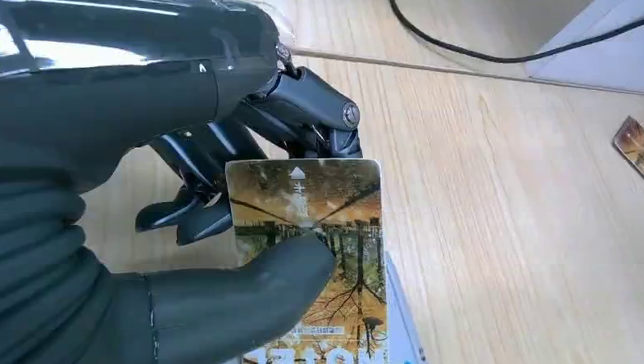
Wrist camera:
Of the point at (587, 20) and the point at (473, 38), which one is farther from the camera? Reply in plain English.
Looks like the point at (473, 38).
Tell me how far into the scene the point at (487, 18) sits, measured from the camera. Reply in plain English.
Close to 0.330 metres.
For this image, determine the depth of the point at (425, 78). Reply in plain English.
0.266 metres, roughly.
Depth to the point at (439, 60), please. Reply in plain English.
About 0.278 metres from the camera.
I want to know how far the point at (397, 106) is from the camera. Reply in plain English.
It's roughly 0.244 metres from the lens.
